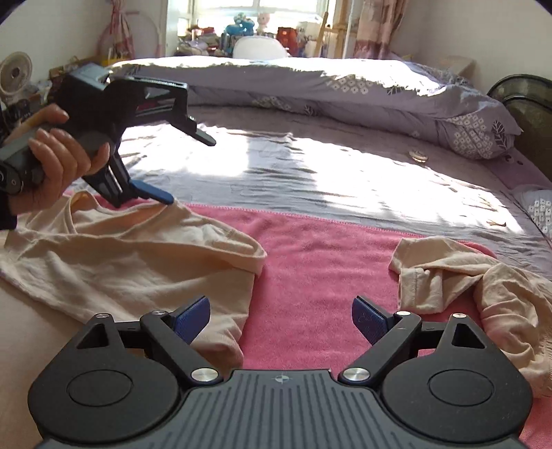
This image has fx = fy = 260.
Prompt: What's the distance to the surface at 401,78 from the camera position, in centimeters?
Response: 68.9 centimeters.

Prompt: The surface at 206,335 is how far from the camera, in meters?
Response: 0.190 meters.

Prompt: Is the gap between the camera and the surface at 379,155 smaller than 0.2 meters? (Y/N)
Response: N.

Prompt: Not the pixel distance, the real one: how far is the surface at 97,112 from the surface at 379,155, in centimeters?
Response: 59.2 centimeters.

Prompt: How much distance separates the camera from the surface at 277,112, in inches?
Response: 29.3 inches.

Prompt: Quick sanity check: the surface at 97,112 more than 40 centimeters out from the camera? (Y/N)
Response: N.

